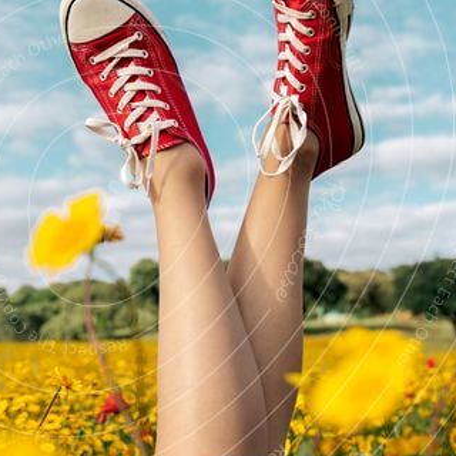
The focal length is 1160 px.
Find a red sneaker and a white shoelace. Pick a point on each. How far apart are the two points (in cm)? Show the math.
Red sneaker: pixel (309, 54), depth ≈ 105.0 cm
White shoelace: pixel (287, 90), depth ≈ 103.8 cm
Gap across the image ≈ 4.1 cm
Depth gap = 105.0 - 103.8 = 1.2 cm
Distance = √(gap across the image² + depth gap²) = √(4.1² + 1.2²) = 4.3 cm
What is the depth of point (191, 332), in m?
0.812
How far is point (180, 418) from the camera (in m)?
0.790
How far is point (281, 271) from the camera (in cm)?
88.7
